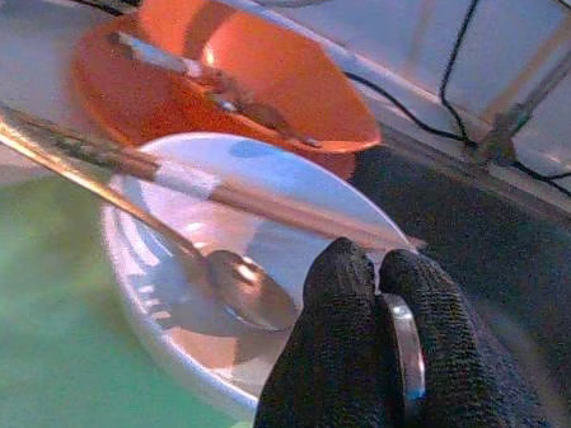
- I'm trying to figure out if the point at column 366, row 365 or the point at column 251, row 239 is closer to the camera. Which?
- the point at column 366, row 365
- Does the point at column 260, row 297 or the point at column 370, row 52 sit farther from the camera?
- the point at column 370, row 52
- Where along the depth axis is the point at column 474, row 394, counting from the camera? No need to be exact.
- roughly 6 cm
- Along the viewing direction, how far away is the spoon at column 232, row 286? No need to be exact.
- roughly 25 cm
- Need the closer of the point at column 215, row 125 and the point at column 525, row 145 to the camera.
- the point at column 215, row 125
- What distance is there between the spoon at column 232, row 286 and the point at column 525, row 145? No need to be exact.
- roughly 57 cm
